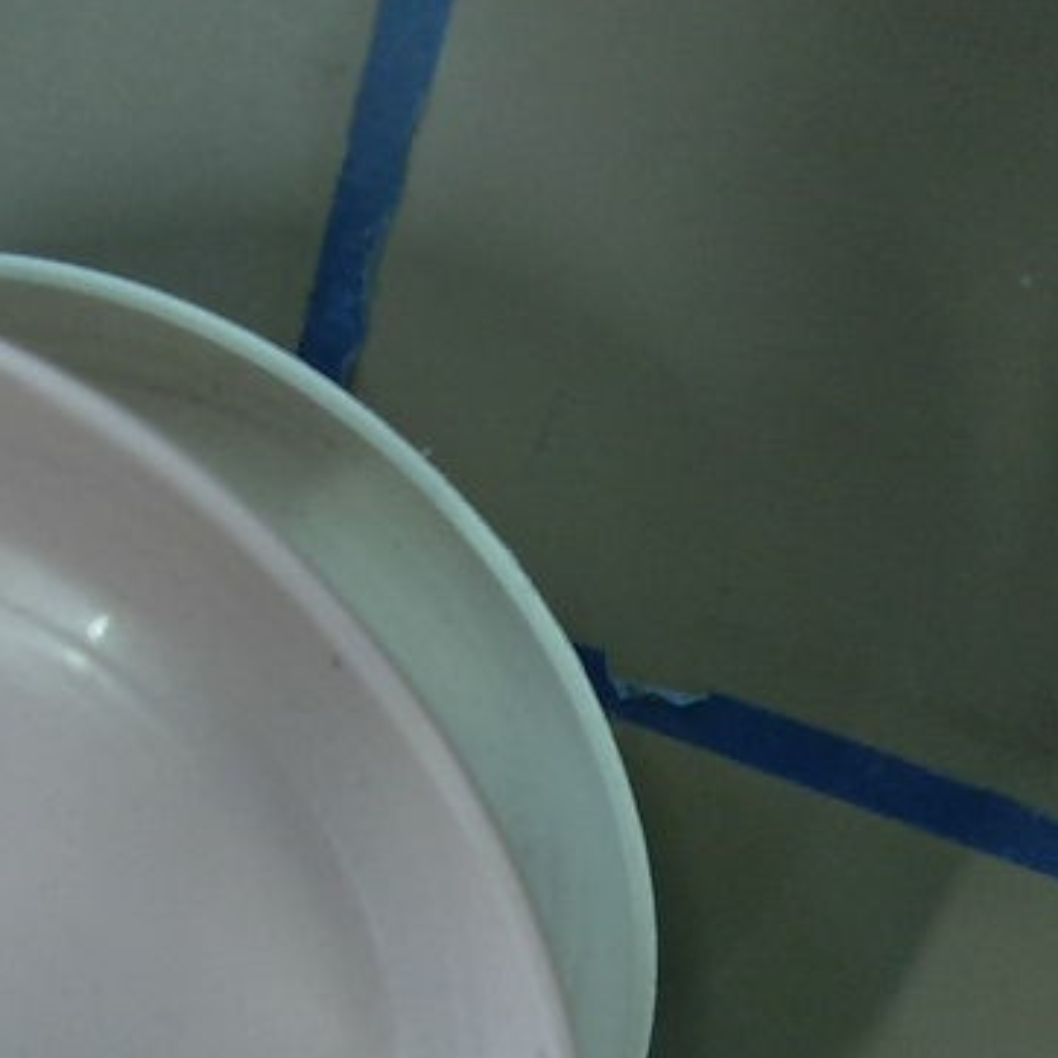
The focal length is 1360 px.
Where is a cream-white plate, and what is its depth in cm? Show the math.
Pixel: (428, 588)
Endpoints: (19, 254), (656, 931)
Apparent size = √((656 - 19)² + (931 - 254)²) = 930 px
Real size ≈ 12.8 cm
Distance from the camera = focal length × real size / apparent size = 1360 × 12.8 / 930 = 18.7 cm
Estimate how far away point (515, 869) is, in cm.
15.7
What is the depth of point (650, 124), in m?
0.183
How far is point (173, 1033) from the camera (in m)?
0.180
